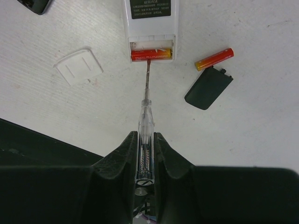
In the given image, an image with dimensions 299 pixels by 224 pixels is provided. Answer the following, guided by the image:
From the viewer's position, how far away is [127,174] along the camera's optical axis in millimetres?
66

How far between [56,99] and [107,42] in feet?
0.35

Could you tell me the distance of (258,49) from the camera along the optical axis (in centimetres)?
21.1

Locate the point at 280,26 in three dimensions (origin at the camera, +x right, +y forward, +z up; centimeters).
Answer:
(14.3, 19.7, 9.2)

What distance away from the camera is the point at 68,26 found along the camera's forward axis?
0.19m

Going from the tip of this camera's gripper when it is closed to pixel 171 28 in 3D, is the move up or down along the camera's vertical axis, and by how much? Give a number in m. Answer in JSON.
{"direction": "up", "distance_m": 0.100}

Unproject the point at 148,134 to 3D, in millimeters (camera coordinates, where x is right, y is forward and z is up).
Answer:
(0, 135, -17)

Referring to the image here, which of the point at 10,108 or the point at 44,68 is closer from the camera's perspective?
the point at 44,68

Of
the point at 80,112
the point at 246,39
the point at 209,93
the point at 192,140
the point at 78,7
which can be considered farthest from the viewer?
the point at 192,140

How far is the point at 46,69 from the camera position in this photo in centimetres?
21.8

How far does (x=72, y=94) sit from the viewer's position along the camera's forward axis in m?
0.24

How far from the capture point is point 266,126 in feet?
0.93

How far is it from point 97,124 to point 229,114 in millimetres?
193

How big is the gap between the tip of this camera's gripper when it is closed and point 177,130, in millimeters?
144

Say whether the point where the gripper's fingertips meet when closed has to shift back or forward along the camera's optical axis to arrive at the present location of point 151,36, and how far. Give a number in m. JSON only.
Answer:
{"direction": "forward", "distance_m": 0.034}

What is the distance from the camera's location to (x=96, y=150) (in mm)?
306

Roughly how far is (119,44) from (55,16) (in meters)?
0.07

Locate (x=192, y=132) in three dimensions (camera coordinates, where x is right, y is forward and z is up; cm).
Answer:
(6.9, 28.8, -3.3)

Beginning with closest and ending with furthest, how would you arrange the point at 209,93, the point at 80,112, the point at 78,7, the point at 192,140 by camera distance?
the point at 78,7 < the point at 209,93 < the point at 80,112 < the point at 192,140

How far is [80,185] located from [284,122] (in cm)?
33.3

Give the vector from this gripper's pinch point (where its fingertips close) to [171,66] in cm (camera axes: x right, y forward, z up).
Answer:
(3.1, 7.2, 7.2)

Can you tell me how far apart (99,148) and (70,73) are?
0.14m

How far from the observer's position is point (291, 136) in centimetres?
30.0

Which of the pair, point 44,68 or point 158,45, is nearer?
point 158,45

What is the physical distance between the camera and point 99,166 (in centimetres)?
7.7

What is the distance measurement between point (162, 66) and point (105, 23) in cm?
7.8

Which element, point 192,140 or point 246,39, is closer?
point 246,39
